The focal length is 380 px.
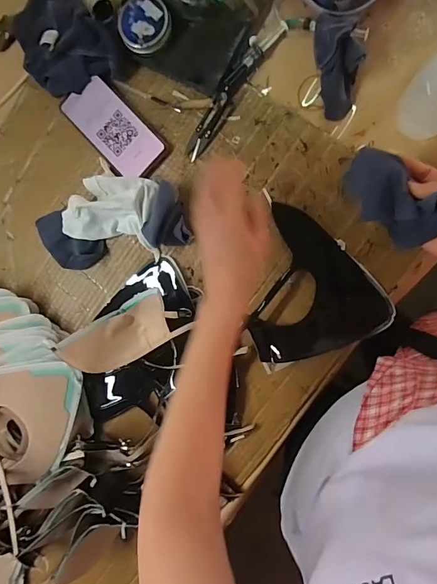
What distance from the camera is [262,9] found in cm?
49.1

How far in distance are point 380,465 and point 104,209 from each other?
44.3cm

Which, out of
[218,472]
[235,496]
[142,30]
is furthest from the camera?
[235,496]

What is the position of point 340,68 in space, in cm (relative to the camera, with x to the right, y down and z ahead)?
(14.9, -27.2, 45.5)

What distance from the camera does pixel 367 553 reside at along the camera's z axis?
0.721ft

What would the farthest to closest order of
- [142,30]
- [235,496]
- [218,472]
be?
1. [235,496]
2. [142,30]
3. [218,472]

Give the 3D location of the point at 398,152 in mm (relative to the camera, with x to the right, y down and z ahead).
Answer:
(227, -176, 472)

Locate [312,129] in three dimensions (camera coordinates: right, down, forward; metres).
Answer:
(0.121, -0.209, 0.482)

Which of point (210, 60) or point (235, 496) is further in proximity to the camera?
point (235, 496)

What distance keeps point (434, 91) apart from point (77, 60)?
1.458ft

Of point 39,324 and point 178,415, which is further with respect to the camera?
point 39,324

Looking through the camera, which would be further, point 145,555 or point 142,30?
point 142,30

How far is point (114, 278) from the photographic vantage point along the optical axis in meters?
0.551

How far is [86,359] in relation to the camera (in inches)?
19.79

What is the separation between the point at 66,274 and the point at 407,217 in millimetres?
459

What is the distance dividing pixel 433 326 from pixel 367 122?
0.306 meters

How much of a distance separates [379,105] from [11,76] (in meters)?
0.596

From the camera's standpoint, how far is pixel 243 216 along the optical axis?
386 mm

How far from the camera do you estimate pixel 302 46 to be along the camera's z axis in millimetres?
483

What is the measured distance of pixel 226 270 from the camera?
38.3 centimetres

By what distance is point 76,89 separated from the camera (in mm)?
530

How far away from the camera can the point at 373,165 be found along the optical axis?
40.0 centimetres

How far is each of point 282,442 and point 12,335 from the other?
400 mm
